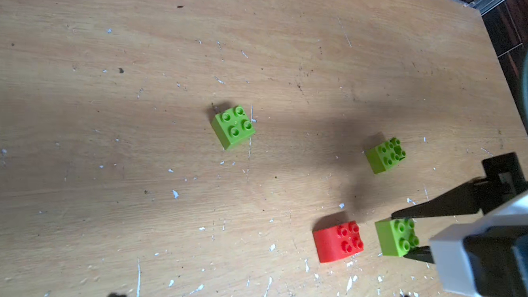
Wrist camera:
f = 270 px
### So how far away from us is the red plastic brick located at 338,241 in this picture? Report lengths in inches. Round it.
11

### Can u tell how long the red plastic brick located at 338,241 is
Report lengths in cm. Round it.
5

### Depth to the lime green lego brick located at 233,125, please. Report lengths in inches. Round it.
11

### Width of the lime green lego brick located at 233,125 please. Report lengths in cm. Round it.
4

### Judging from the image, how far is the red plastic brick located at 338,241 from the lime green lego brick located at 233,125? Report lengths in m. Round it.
0.16

